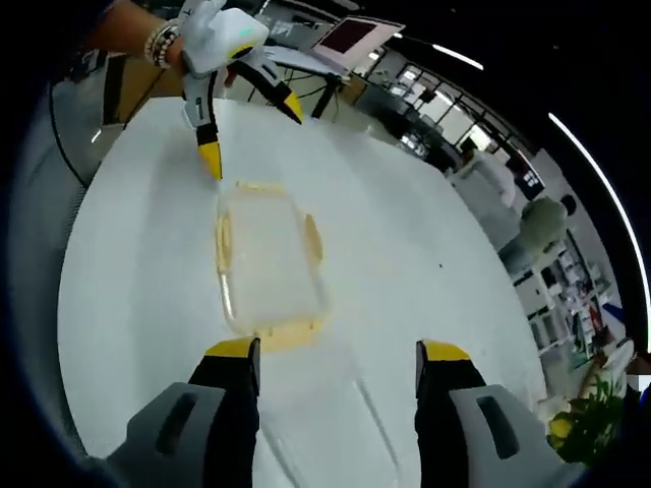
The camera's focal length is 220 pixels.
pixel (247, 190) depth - 26 cm
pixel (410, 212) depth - 46 cm
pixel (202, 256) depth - 19 cm
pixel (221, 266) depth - 19 cm
